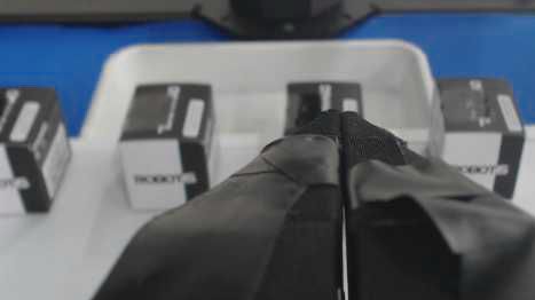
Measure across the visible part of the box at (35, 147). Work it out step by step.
True size ~ 7.5 cm
Edges: (35, 87), (35, 212)
Size in the image = 212 - 87 = 125 px
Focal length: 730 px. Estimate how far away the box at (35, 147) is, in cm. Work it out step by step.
Distance from the camera = focal length * true size / size in the image = 730 * 7.5 / 125 = 43.8 cm
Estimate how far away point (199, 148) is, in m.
0.413
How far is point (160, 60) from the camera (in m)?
0.660
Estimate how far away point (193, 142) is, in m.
0.411
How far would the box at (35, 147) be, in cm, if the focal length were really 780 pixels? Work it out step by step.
Distance from the camera = focal length * true size / size in the image = 780 * 7.5 / 125 = 46.8 cm
